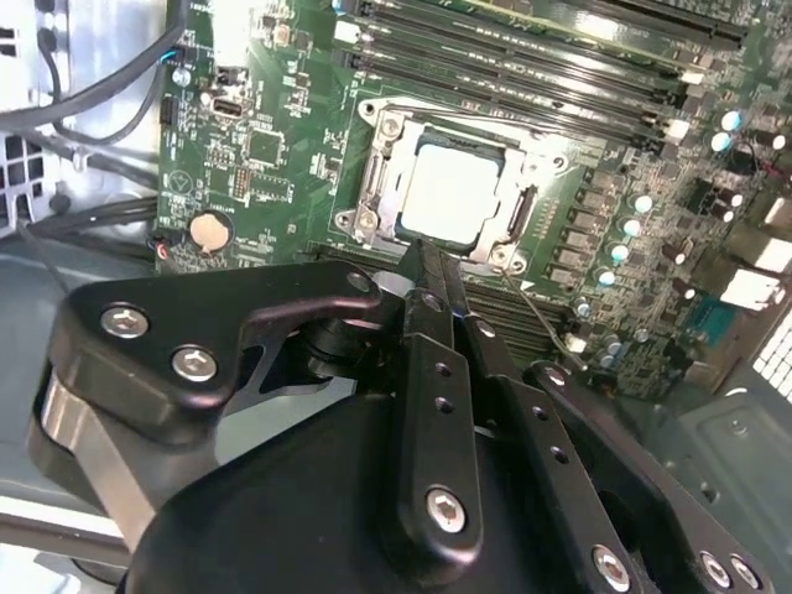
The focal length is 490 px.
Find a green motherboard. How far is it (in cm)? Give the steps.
Location: (582, 147)
Edge pixels: (161, 198), (777, 198)
Size in the image = 777 − 161 = 616 px
Physical size ≈ 30.4 cm
Depth = focal length × physical size ÷ size in the image = 490 × 30.4 ÷ 616 = 24.2 cm
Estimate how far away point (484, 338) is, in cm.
12.1
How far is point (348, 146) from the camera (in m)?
0.239
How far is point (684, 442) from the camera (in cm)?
23.4
